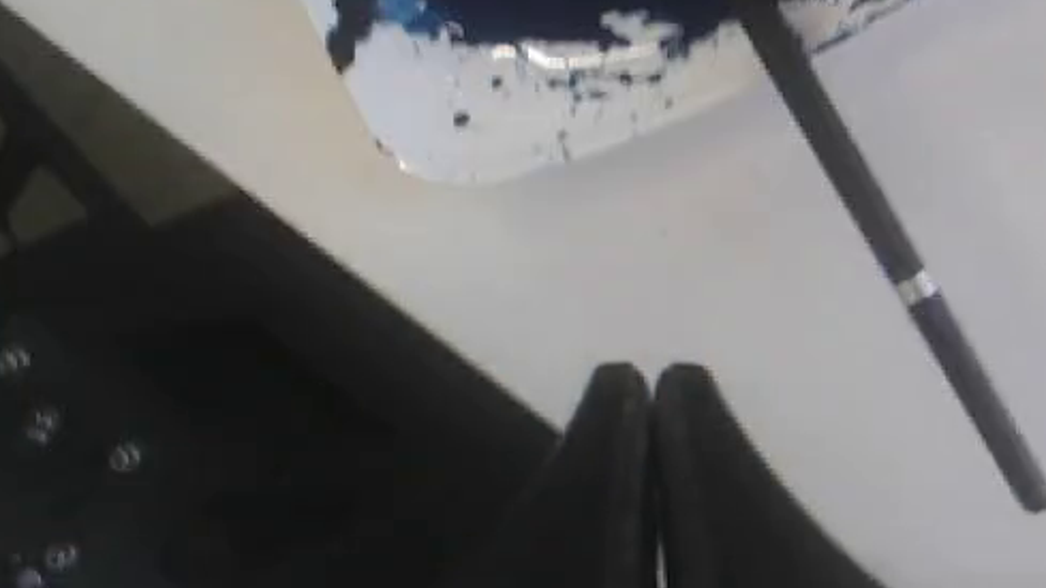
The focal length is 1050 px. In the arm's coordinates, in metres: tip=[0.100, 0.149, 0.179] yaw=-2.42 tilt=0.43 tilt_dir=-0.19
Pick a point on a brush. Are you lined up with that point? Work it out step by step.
Brush: at (848, 180)
Where the gripper would land: (797, 277)
Error right in the picture ≈ 0.013 m
Error up in the picture ≈ 0.027 m
Picture right, in the arm's axes = (cos(yaw), sin(yaw)) = (cos(-2.42), sin(-2.42)) = (-0.751, -0.661)
Picture up, in the arm's axes = (-sin(yaw), cos(yaw)) = (0.661, -0.751)
Move = error right * picture right + error up * picture up = 0.013 * (-0.751, -0.661) + 0.027 * (0.661, -0.751) = (0.008, -0.029) m
Target = tip + move = (0.100, 0.149) + (0.008, -0.029) = (0.108, 0.120) m
Distance to move = sqrt(0.008^2 + (-0.029)^2) = 0.030 m
Lined up (within 0.02 m)? 0.030 >= 0.02, so no
